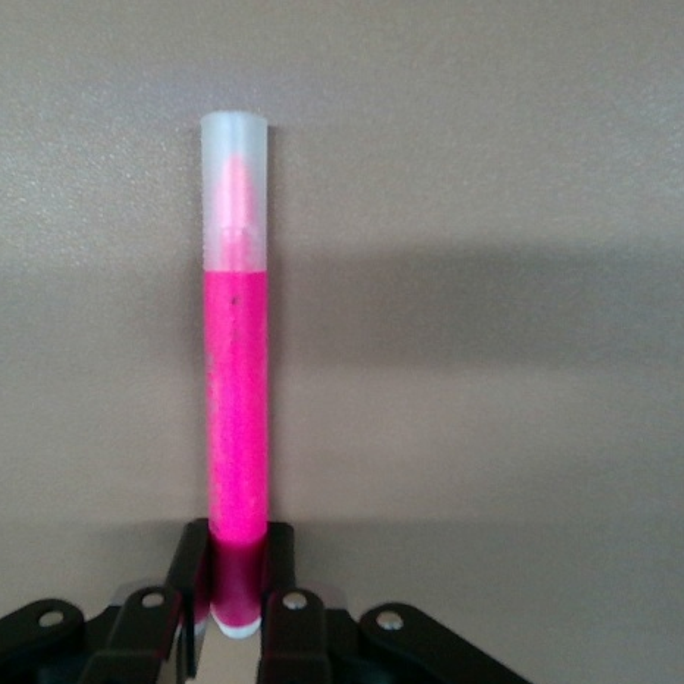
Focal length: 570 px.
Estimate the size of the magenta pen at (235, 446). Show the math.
True size ≈ 13.0 cm
Edges: (234, 112), (236, 636)
Apparent size = √((236 - 234)² + (636 - 112)²) = 524 px
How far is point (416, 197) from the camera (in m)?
0.14
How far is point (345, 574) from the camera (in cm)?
16.1
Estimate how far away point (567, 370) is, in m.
0.15
